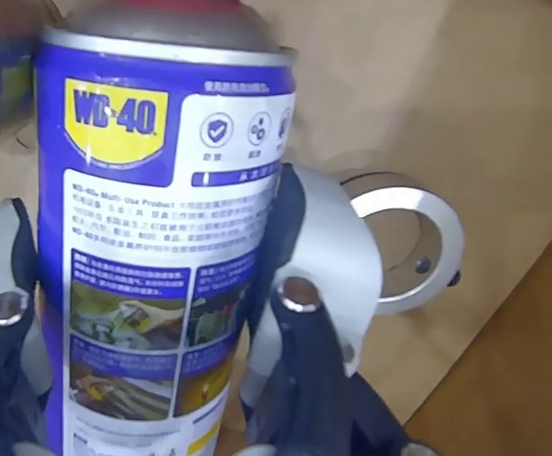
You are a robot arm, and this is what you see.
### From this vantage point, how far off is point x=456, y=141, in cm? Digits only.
15.9

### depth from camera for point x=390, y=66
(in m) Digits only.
0.143

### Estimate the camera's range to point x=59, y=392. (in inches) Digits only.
4.1

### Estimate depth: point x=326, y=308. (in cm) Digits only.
9.0

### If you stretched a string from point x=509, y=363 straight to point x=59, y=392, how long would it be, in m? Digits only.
0.167

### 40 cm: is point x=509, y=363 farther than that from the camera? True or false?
false

